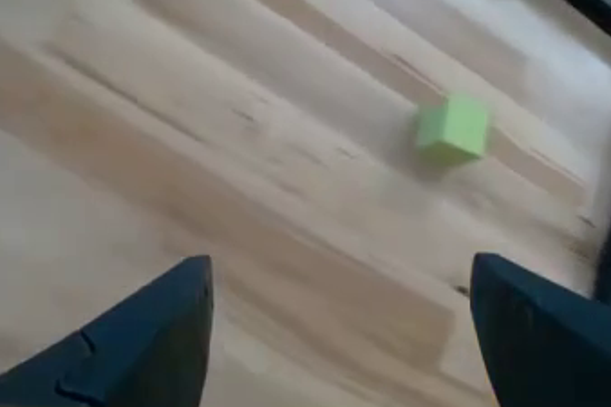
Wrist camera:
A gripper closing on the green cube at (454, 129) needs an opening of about 4.1 centimeters.
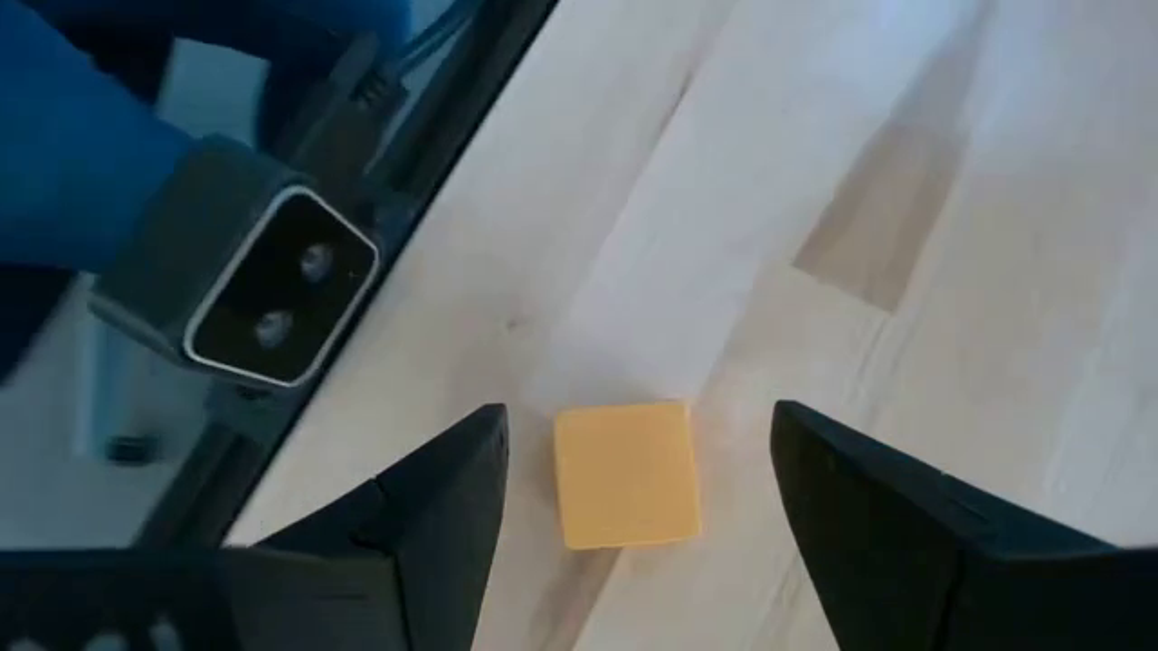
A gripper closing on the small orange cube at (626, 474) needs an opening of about 3.1 centimeters.
